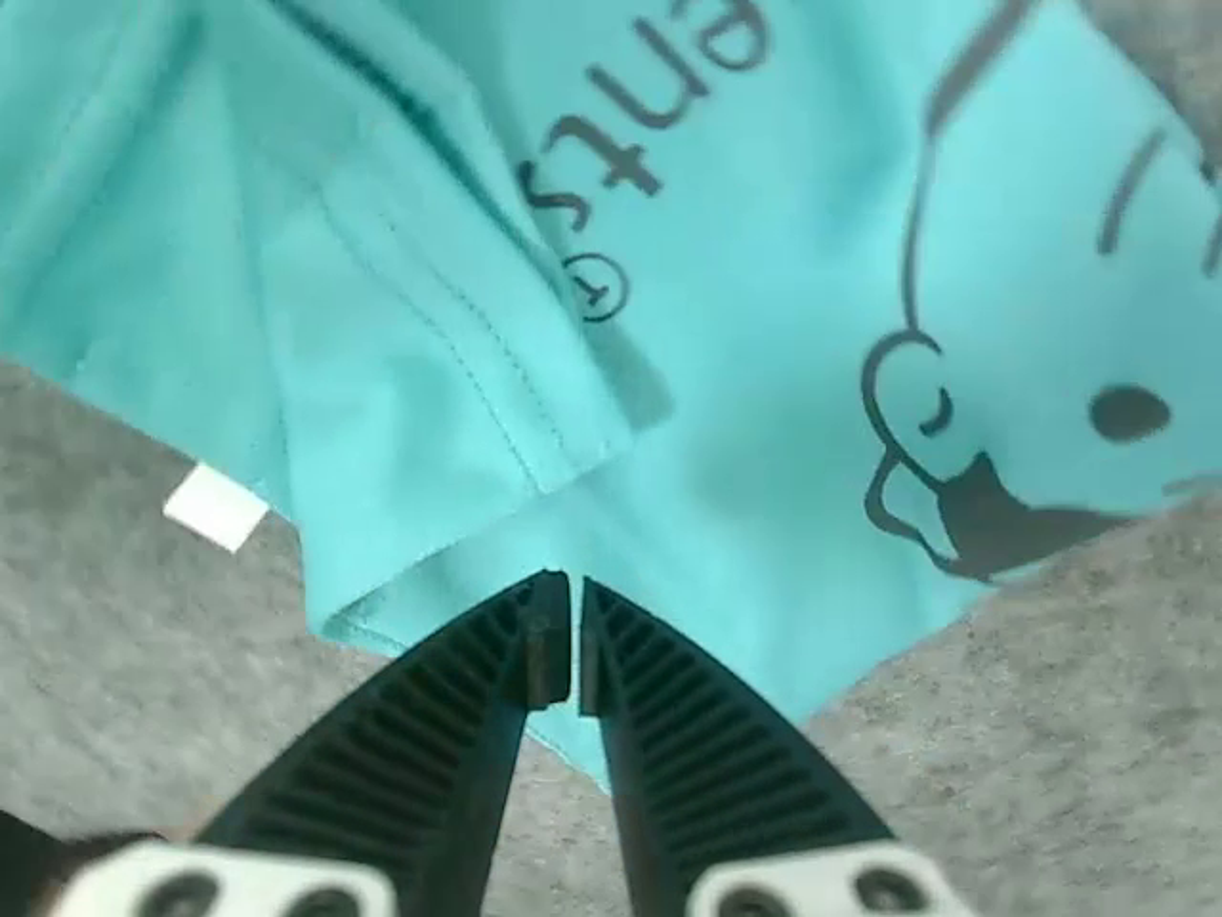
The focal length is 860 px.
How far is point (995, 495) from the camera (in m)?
0.177
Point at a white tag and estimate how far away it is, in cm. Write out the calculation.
Location: (214, 509)
Edge pixels: (178, 485), (253, 530)
Apparent size = √((253 - 178)² + (530 - 485)²) = 87 px
True size ≈ 1.8 cm
Depth = focal length · true size / apparent size = 860 · 1.8 / 87 = 17.8 cm
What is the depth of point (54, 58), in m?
0.141
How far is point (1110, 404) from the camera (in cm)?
16.5
